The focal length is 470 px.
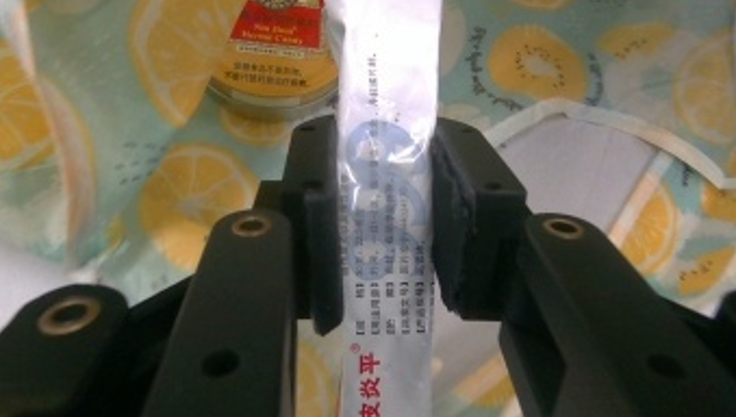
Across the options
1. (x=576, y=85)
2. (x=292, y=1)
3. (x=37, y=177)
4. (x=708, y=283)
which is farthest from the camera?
(x=576, y=85)

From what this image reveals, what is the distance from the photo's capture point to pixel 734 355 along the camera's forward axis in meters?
0.066

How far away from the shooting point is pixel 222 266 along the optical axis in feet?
0.225

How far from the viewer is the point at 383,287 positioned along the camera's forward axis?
3.78 inches

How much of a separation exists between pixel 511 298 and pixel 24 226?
0.506ft

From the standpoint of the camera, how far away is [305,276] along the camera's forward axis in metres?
0.084

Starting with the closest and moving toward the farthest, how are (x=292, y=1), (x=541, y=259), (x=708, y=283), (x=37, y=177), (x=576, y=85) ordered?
(x=541, y=259) → (x=37, y=177) → (x=292, y=1) → (x=708, y=283) → (x=576, y=85)

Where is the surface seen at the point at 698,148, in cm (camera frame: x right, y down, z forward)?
(14.7, -2.7, 21.4)

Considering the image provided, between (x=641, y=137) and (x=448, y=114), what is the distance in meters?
0.093

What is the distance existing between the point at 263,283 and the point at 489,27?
0.645 ft

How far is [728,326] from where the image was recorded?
67 millimetres

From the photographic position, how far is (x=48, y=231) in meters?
0.153

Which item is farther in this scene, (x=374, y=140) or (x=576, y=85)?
(x=576, y=85)

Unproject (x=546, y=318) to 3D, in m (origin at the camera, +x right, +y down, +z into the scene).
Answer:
(0.026, 0.016, 0.070)

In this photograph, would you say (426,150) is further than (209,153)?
No

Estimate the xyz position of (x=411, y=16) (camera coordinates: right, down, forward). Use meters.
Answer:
(0.008, -0.037, 0.090)

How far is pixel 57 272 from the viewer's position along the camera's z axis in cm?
16.2

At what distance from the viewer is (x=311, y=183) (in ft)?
0.272

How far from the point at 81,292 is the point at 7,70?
105mm

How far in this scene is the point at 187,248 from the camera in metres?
0.170

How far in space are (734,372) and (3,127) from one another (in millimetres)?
181

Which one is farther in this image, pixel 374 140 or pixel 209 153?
pixel 209 153
